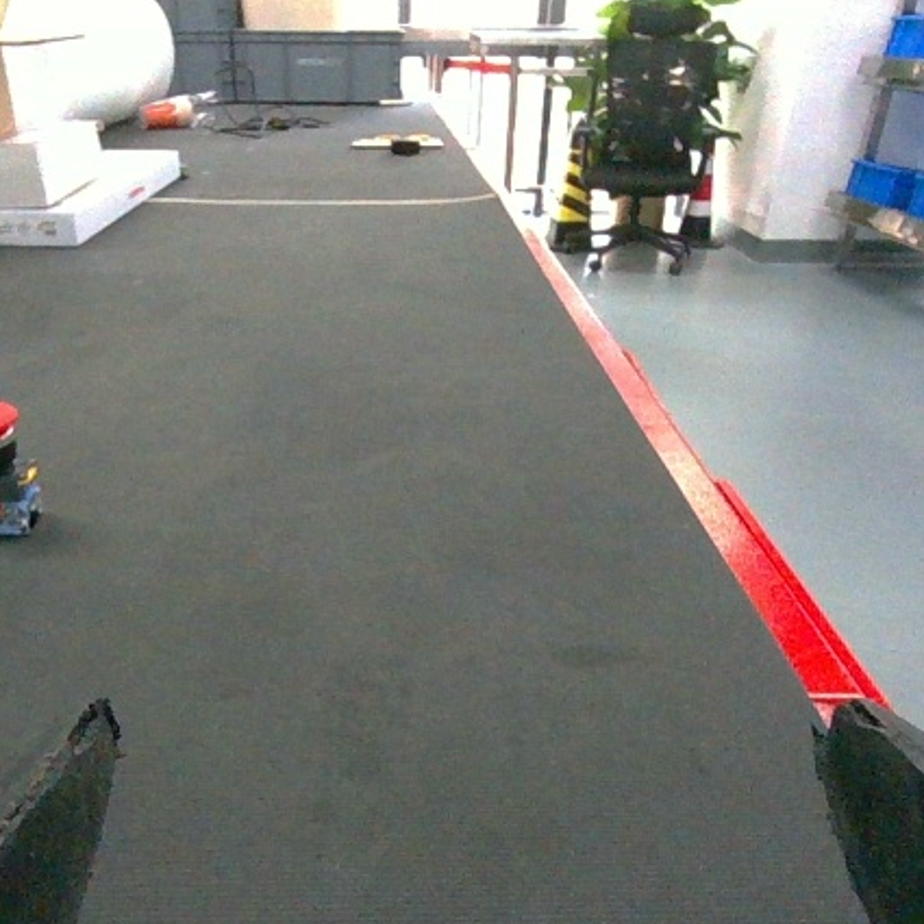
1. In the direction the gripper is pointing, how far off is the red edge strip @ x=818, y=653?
11.5 in.
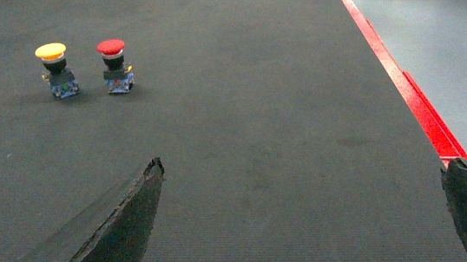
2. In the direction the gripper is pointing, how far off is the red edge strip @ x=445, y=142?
11.2 in.
